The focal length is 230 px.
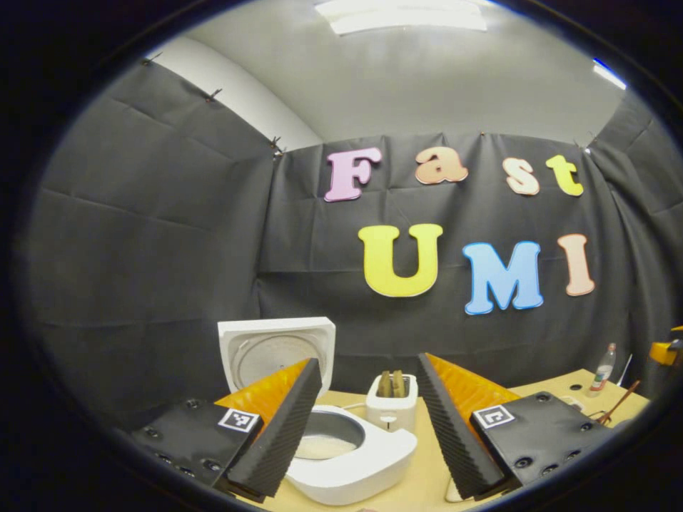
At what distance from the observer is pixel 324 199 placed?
109.9 centimetres

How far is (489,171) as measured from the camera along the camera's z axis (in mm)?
859

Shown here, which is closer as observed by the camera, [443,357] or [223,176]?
[443,357]

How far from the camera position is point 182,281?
71.7 cm

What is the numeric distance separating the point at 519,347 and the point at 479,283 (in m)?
0.373

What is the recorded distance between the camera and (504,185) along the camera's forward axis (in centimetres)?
82.1

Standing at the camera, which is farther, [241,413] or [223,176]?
[223,176]

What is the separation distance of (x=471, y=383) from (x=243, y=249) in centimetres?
112.2

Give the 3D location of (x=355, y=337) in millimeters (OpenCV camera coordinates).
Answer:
(54, 383, 883)

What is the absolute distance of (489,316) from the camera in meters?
0.728

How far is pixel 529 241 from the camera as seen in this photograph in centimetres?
72.5

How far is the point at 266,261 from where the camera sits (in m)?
1.096

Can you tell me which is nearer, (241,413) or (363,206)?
(241,413)

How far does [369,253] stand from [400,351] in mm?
478

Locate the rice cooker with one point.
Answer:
(362, 459)

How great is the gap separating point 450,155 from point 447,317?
0.870m

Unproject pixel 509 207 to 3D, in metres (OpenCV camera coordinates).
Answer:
(0.741, -0.250, 0.793)

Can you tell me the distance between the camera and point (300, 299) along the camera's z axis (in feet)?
3.239
